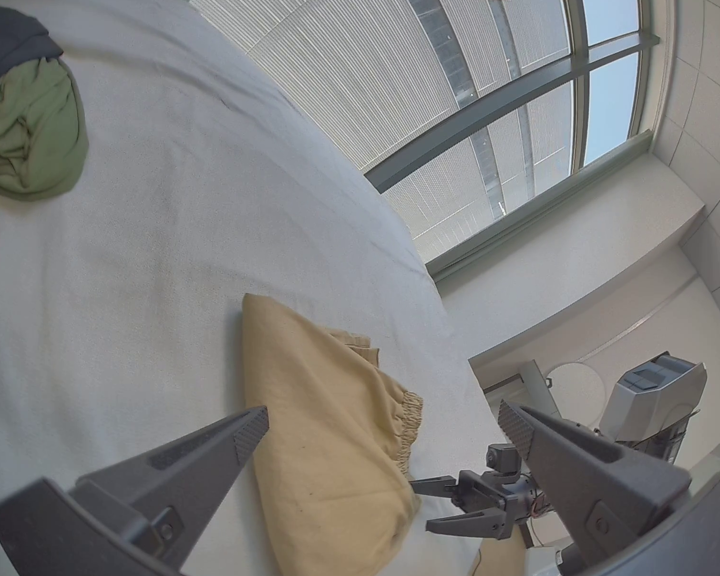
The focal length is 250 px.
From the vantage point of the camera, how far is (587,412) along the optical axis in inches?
64.11

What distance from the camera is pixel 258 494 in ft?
0.467

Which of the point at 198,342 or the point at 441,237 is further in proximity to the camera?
the point at 441,237

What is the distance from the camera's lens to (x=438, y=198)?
157.9 centimetres

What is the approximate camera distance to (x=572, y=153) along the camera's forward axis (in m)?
1.432

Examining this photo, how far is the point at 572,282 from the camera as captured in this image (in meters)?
1.481

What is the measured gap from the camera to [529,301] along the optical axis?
65.00 inches

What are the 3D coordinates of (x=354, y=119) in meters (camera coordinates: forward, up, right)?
(1.114, 0.857, -0.040)

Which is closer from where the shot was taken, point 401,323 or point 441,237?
point 401,323

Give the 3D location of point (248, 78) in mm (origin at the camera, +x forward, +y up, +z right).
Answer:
(536, 588, -327)

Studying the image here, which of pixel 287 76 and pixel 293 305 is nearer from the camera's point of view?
pixel 293 305

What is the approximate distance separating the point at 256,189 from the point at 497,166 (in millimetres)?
1670

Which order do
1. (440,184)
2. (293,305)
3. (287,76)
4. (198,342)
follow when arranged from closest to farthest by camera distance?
1. (198,342)
2. (293,305)
3. (287,76)
4. (440,184)

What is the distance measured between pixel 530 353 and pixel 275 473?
2523mm

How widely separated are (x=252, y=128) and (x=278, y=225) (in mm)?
258

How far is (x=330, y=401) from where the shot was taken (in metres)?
0.190

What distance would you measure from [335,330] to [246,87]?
0.646 meters

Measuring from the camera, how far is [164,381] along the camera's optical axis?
0.137m

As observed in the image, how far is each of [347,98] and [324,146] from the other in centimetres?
41.1

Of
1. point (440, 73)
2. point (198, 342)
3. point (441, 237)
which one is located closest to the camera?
point (198, 342)

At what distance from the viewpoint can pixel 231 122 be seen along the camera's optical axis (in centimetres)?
35.9

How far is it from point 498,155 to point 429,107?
591 millimetres

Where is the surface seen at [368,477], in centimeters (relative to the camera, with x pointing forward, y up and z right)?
(17.3, -15.6, 0.5)
